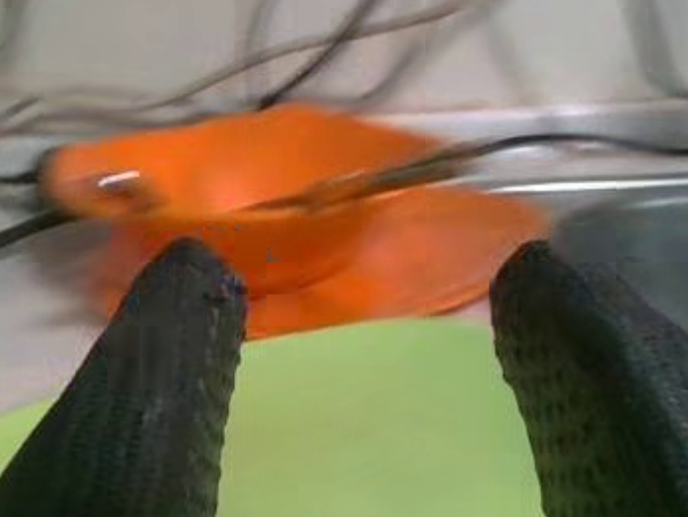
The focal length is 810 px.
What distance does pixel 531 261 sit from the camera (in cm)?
9.4

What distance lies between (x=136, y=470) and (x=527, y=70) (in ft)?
1.83

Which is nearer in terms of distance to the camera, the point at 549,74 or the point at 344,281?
the point at 344,281

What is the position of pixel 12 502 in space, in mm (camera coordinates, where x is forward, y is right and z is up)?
(61, -26, -19)

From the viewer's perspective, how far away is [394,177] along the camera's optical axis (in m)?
0.30

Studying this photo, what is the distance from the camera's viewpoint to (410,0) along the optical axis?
54.7cm

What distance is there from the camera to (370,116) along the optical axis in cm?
58.0

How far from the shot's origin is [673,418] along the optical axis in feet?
0.22

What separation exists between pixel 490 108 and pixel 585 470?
532mm

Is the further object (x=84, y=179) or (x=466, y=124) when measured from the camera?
(x=466, y=124)

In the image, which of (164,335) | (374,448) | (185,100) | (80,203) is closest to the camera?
(164,335)

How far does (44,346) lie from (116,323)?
11.39 inches

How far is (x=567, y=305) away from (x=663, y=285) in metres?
0.47

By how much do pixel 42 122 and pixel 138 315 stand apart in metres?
0.53

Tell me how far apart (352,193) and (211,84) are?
266 mm

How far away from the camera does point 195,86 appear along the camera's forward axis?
1.791 feet

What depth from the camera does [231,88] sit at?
542mm

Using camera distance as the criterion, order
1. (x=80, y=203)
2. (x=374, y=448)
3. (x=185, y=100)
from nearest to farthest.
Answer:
(x=374, y=448)
(x=80, y=203)
(x=185, y=100)

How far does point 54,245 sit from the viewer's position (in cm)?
44.7

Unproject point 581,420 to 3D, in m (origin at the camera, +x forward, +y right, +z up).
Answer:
(0.077, 0.022, -0.015)

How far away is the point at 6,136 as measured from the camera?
1.834ft

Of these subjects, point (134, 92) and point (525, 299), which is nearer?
point (525, 299)

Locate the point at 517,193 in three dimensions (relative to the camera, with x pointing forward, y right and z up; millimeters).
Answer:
(502, 108, 41)
